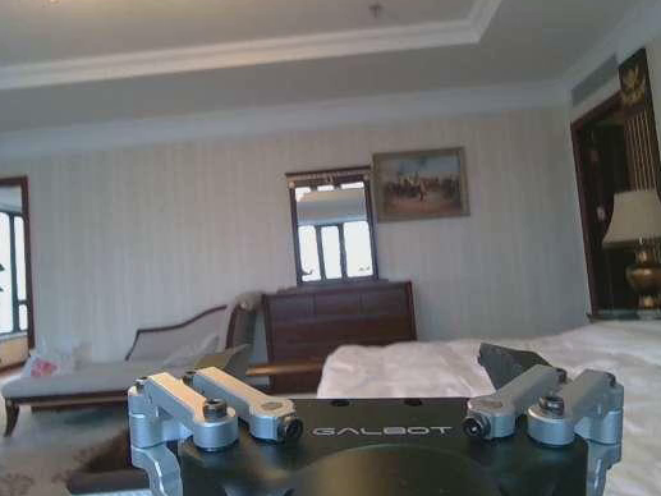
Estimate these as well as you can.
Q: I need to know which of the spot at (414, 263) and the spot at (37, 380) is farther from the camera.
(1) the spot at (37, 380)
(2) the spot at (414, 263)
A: 2
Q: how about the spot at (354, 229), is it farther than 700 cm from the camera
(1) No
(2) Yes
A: 1
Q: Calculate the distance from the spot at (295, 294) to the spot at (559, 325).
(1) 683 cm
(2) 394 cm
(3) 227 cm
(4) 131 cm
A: 3
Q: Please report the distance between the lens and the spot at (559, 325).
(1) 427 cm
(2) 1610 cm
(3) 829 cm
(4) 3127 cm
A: 1
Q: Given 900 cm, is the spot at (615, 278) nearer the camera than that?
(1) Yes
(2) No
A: 1
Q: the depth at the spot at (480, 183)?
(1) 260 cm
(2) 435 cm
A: 2
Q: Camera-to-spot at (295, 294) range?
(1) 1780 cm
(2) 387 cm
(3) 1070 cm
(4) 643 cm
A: 2
